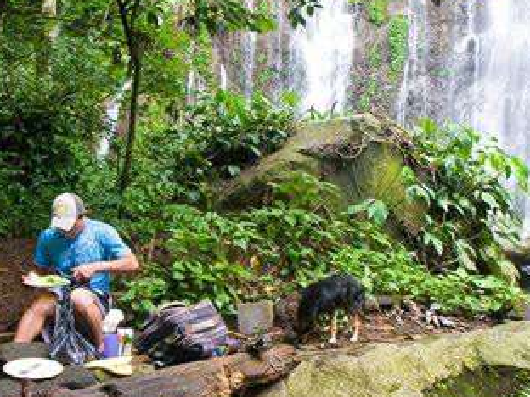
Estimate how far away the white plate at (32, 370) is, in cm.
316.6
